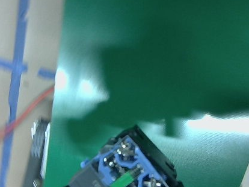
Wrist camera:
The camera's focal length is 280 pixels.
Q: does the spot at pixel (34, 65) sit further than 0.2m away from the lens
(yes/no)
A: Yes
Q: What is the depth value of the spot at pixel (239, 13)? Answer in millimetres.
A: 167
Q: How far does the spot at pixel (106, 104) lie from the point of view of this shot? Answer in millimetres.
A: 199
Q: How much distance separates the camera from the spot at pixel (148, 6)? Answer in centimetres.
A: 18
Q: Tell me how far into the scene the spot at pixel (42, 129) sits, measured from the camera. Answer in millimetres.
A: 251
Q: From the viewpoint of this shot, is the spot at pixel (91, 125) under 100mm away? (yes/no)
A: No
